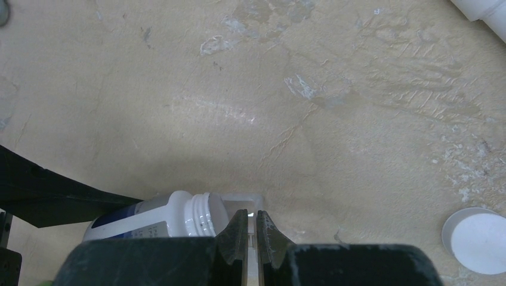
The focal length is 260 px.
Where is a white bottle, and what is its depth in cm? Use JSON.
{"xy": [176, 214], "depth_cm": 15.5}
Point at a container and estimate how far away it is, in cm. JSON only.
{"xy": [473, 233], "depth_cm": 15.9}
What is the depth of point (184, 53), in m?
0.212
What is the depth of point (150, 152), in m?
0.224
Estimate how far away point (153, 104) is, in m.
0.221
